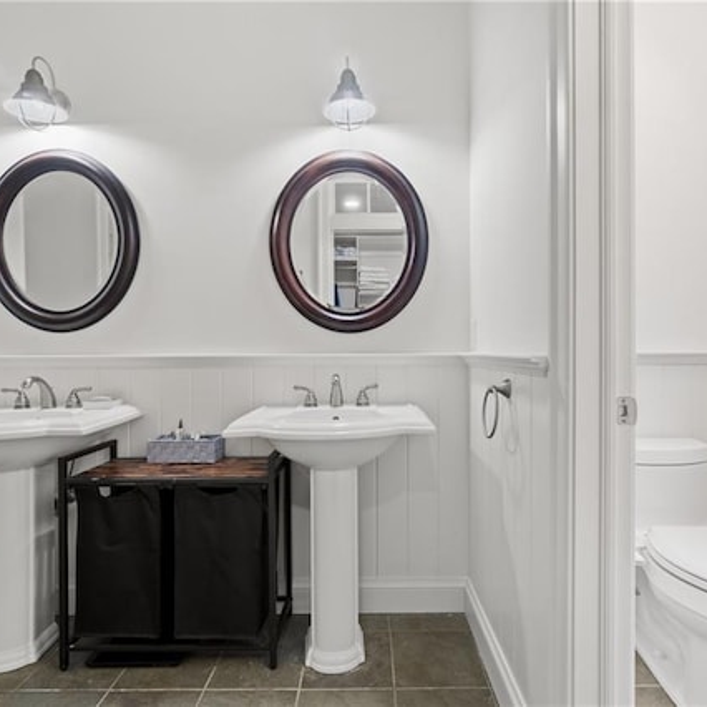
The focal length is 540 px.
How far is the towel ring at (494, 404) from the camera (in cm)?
166.9
